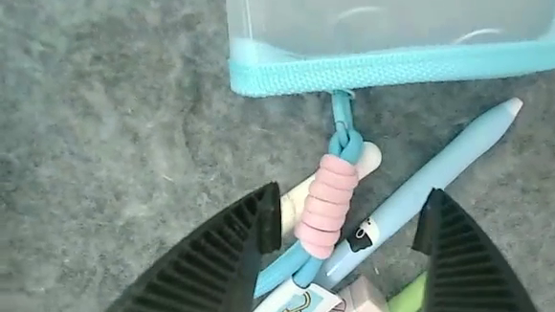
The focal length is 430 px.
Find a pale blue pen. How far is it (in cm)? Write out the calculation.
Position in the image: (483, 132)
Edges: (316, 282), (520, 99)
Size in the image = sqrt((520 - 316)**2 + (282 - 99)**2) = 274 px
True size ~ 10.4 cm
Distance = focal length * true size / size in the image = 430 * 10.4 / 274 = 16.3 cm
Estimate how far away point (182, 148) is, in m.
0.165
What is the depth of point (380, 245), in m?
0.179
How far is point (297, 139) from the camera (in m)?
0.166
